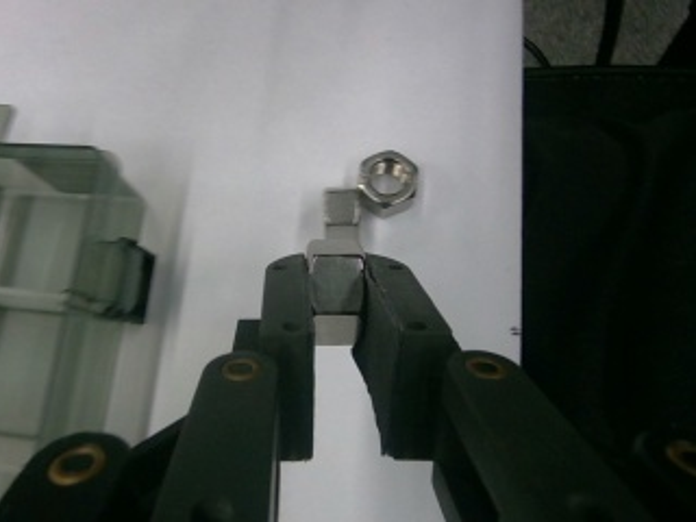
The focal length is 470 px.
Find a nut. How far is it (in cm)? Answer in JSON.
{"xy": [386, 166], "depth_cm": 17.7}
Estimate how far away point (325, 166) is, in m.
0.189
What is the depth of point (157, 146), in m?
0.199
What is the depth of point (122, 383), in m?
0.175
